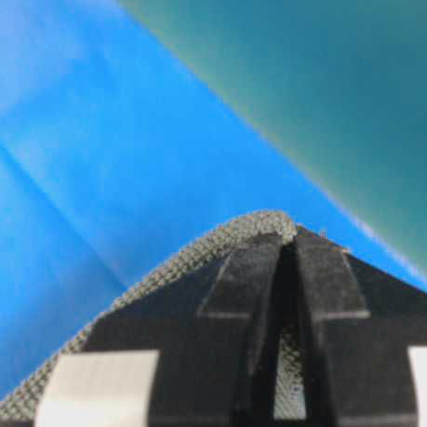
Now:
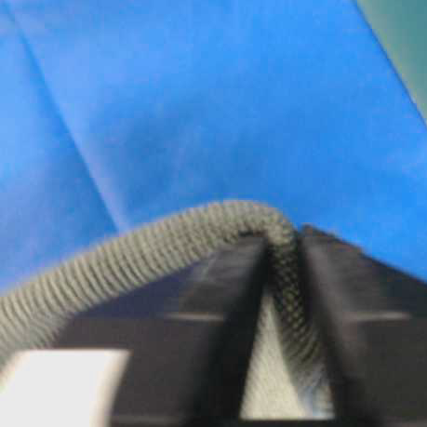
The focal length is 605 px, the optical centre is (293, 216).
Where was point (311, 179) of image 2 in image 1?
[166, 156]
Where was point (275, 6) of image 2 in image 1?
[126, 72]
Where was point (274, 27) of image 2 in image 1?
[128, 83]
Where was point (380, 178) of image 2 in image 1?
[209, 144]
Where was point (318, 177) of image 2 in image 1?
[171, 154]
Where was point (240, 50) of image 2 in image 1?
[109, 101]
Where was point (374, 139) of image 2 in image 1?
[201, 125]
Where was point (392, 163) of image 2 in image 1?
[214, 135]
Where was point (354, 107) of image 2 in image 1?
[185, 111]
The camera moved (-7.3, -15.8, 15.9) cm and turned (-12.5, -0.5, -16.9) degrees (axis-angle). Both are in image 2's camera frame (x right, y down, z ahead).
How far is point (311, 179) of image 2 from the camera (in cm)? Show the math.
In image 1: (166, 156)
Lens distortion: small
Without the rotation = (166, 156) rotated by (12.5, 0.5, 16.9) degrees = (209, -17)
Shift in y = -17 - 179 = -196 px
Pixels from centre = -17 - 216 = -233 px
Depth = (focal length · move down - pixels from centre · move ahead) / shift = (605 · (-15.8) - (-233) · 15.9) / (-196) = (-9559 - (-3704.7)) / (-196) = -5854.3 / (-196) = 29.9 cm
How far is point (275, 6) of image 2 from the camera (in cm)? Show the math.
In image 1: (126, 72)
Lens distortion: small
Without the rotation = (126, 72) rotated by (12.5, 0.5, 16.9) degrees = (191, -122)
Shift in y = -122 - 6 = -128 px
Pixels from centre = -122 - 216 = -338 px
Depth = (focal length · move down - pixels from centre · move ahead) / shift = (605 · (-15.8) - (-338) · 15.9) / (-128) = (-9559 - (-5374.2)) / (-128) = -4184.8 / (-128) = 32.7 cm
